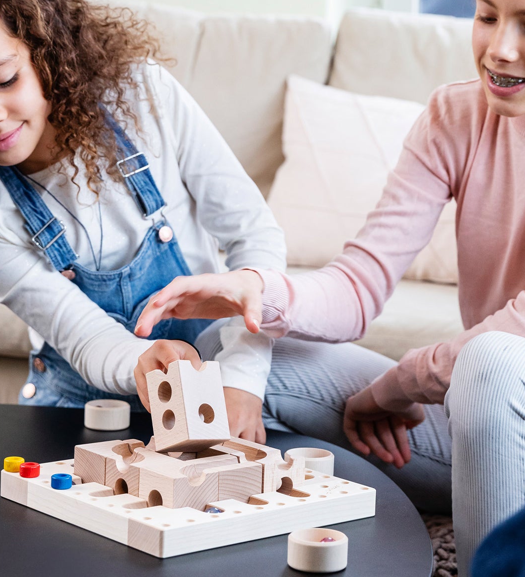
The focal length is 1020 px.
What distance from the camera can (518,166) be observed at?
1.29 metres

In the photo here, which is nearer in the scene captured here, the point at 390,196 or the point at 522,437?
the point at 522,437

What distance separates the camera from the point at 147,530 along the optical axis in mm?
786

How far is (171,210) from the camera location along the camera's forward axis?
149 cm

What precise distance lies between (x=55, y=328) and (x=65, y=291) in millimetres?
52

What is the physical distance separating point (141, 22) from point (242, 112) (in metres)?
0.38

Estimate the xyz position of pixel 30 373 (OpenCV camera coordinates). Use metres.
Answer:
(-0.37, 0.13, 1.62)

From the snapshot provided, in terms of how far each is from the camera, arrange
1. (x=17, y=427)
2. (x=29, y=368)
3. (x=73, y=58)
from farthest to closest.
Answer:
1. (x=29, y=368)
2. (x=73, y=58)
3. (x=17, y=427)

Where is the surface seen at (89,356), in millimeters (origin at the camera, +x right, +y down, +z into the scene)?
(-222, 88, 1320)

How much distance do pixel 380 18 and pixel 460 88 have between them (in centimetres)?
105

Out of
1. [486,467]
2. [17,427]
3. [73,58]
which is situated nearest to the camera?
[486,467]

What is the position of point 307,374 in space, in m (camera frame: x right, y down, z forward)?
(0.06, 0.12, 1.39)

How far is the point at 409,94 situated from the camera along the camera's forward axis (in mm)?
2293

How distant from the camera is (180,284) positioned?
113cm

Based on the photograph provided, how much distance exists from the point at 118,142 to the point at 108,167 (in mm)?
37

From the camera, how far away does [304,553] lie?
760 millimetres

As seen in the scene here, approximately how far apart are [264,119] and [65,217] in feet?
3.16

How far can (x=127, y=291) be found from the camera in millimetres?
1436

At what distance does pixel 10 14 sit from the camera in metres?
1.33

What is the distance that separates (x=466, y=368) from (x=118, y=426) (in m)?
0.40

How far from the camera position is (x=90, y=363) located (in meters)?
1.31

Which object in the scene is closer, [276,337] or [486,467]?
[486,467]
